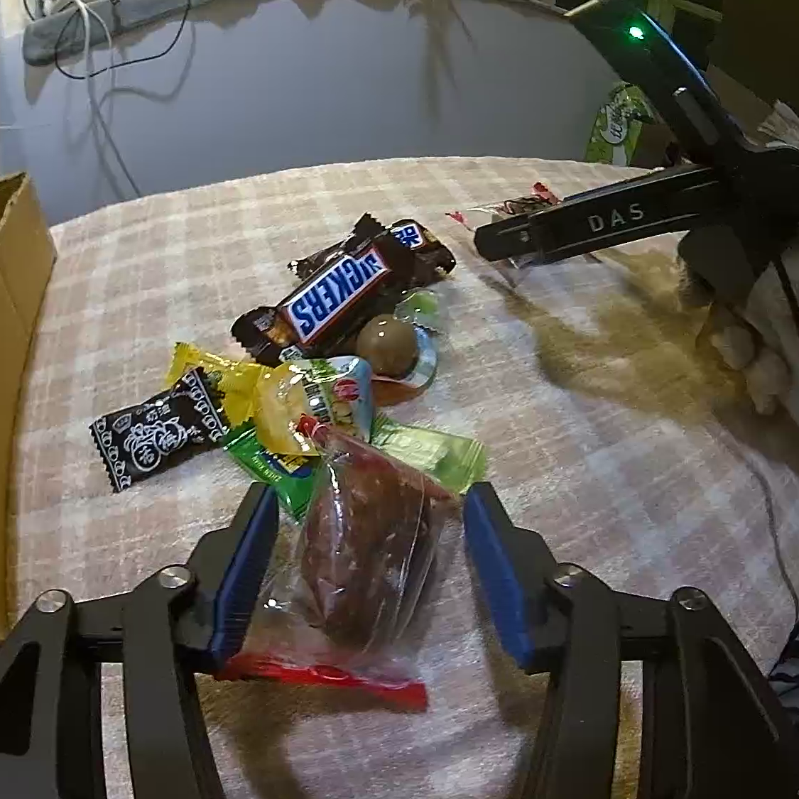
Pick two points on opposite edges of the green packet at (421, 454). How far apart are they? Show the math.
Physical size ≈ 4.2 cm
Opposite edges: (371, 440), (484, 472)
Apparent size = √((484 − 371)² + (472 − 440)²) = 117 px
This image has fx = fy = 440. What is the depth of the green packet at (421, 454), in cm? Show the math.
Distance from the camera = focal length × physical size ÷ apparent size = 440 × 4.2 ÷ 117 = 15.8 cm
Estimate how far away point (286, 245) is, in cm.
23.7
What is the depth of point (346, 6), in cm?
49.7
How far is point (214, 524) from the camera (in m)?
0.128
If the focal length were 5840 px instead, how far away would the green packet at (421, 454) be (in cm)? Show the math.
Distance from the camera = focal length × physical size ÷ apparent size = 5840 × 4.2 ÷ 117 = 209.6 cm
